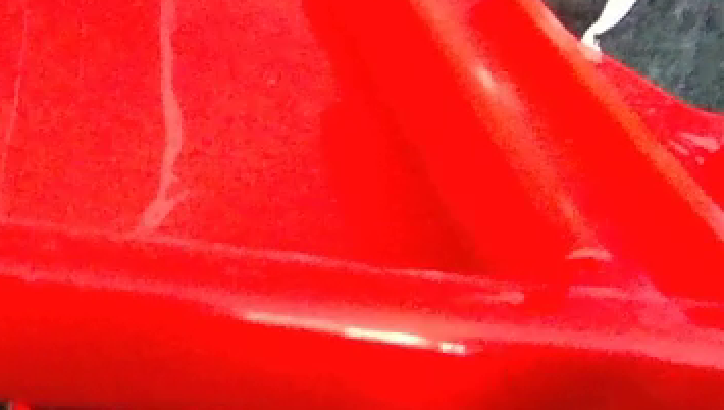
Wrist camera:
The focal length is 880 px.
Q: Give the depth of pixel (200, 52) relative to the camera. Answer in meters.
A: 0.089
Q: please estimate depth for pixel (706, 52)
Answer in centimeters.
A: 15.3
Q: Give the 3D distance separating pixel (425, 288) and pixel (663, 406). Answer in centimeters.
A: 2.2
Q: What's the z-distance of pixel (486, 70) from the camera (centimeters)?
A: 9.0
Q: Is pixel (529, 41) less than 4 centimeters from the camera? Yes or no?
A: No
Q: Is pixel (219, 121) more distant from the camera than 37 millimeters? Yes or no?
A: Yes
